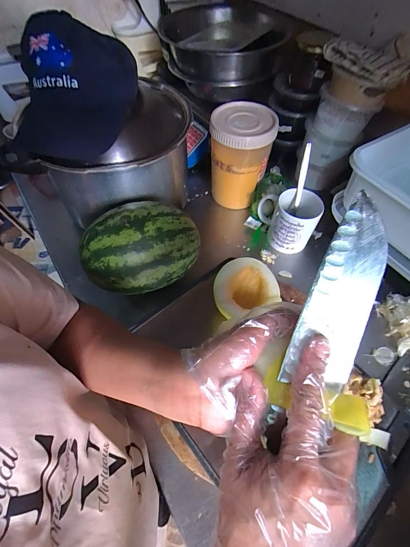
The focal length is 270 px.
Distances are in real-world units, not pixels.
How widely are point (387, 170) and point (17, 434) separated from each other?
62.0 cm

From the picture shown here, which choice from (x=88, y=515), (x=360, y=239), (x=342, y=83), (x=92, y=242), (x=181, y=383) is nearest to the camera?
(x=360, y=239)

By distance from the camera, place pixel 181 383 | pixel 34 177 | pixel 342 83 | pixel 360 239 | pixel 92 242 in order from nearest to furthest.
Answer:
pixel 360 239 < pixel 181 383 < pixel 92 242 < pixel 342 83 < pixel 34 177

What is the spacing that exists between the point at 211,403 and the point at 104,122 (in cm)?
41.0

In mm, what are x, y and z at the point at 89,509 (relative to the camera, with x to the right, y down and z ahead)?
(-93, 189, 213)

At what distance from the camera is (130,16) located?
2.128ft

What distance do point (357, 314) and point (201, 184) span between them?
0.540 metres

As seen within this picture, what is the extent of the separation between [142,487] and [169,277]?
0.837ft

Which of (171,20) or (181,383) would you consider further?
(171,20)

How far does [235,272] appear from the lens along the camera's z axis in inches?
15.65

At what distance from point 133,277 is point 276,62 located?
547mm

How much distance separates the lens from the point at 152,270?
1.276ft

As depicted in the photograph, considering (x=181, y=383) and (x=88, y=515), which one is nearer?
(x=181, y=383)

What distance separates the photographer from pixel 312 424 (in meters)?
0.155

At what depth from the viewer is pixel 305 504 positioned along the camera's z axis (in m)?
0.143

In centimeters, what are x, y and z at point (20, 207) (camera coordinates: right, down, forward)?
(-115.0, -40.9, 166.1)

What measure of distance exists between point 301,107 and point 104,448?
0.683 meters

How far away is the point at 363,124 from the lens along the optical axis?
509 millimetres

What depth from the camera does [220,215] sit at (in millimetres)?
594

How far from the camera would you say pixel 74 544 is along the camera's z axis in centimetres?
19.2

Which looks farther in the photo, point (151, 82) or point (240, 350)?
point (151, 82)

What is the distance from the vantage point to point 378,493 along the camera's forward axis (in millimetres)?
297

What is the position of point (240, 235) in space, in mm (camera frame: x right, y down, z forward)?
(75, -80, 564)
